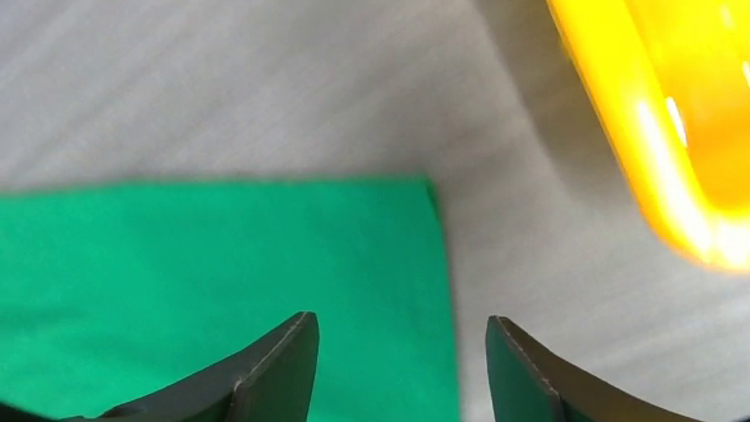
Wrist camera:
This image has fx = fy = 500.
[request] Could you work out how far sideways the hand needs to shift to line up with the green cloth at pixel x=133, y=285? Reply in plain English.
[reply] Laterally, the green cloth lies away from the gripper tips by 11.8 cm to the left.
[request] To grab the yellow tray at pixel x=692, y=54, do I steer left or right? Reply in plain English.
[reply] Relative to my fingers, the yellow tray is on my right.
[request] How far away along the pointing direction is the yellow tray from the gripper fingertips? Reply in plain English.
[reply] Counting only the direction the gripper points, the yellow tray is ahead of the jaw tips by 6.3 cm.
